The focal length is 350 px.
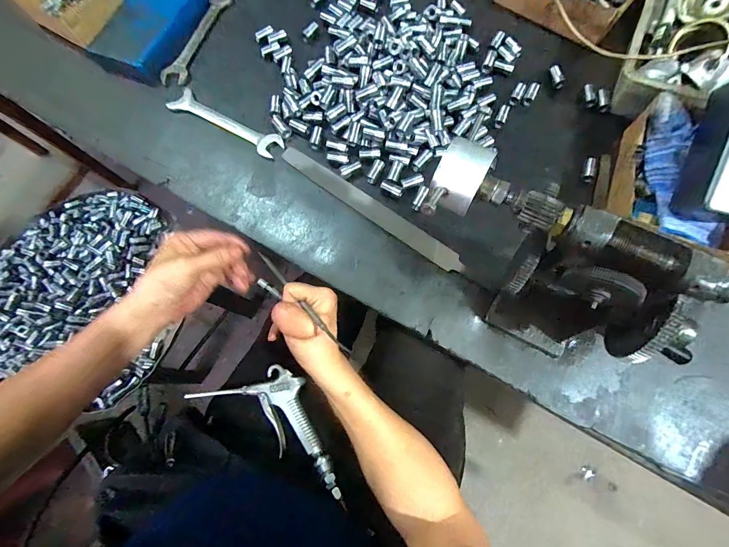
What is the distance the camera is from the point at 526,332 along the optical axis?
0.364 m

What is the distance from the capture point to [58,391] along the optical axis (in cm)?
30.4

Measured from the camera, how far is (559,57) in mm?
471

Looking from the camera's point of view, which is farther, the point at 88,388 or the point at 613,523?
the point at 613,523

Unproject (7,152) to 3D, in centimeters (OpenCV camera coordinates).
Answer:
(-127.1, -43.0, 124.3)

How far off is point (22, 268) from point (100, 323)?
451mm

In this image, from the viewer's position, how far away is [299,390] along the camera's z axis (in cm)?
45.8

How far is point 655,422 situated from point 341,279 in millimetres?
347

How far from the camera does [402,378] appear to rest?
1.315 ft

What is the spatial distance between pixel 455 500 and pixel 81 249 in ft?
2.241

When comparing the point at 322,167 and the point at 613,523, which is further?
the point at 613,523

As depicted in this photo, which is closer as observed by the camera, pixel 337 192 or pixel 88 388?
pixel 88 388

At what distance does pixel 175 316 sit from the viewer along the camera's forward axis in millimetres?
358

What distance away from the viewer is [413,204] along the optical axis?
409mm

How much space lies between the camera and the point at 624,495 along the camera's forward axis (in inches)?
32.51

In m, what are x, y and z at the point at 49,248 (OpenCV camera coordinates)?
(-0.537, -0.043, 0.595)

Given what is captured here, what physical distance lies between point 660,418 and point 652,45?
446mm

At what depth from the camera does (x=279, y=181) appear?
43.1 centimetres

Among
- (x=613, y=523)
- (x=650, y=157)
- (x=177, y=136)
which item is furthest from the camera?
(x=613, y=523)

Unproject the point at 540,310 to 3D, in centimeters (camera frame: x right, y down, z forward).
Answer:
(18.2, 3.8, 36.1)

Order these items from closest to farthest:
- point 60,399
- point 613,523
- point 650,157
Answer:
1. point 60,399
2. point 650,157
3. point 613,523

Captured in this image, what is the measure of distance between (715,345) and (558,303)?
0.554 ft

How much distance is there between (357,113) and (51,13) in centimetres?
47.5
